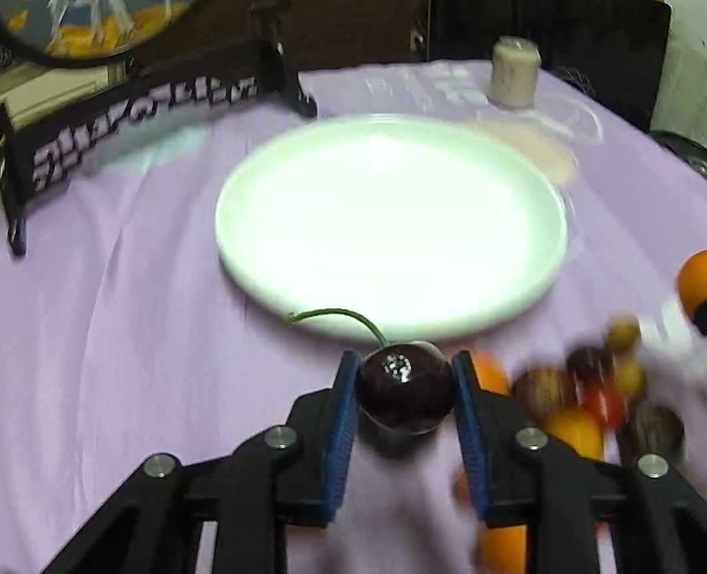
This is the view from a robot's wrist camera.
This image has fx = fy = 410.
- depth of the point at (699, 6) (inches): 31.6
- the point at (584, 42) depth (from camera) (inches): 38.3
- distance from camera to the point at (446, 231) (inches): 11.9
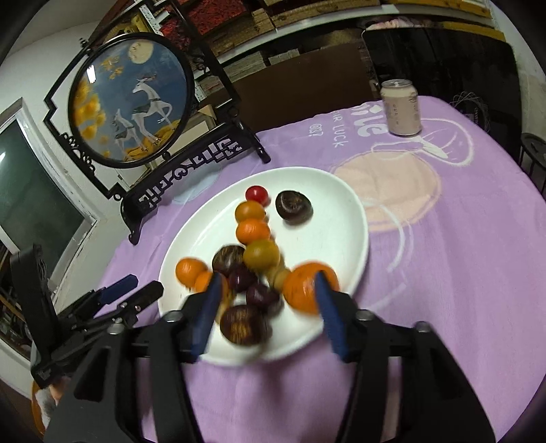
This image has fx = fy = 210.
- depth of the point at (132, 77) (inches): 10.8
- the point at (220, 197) depth (from camera) (inches): 12.5
- distance from camera to the point at (260, 146) (inches): 16.0
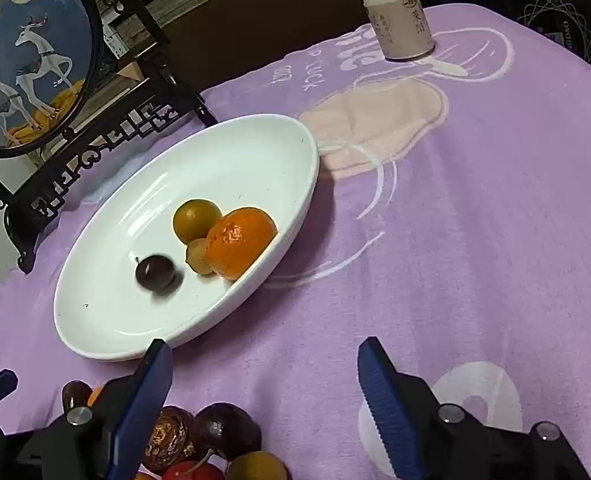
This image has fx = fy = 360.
- depth of the point at (287, 461) (inches): 5.5
- the point at (512, 275) depth (from camera) (inches): 5.9
- distance from camera to the point at (281, 209) (inches): 9.9
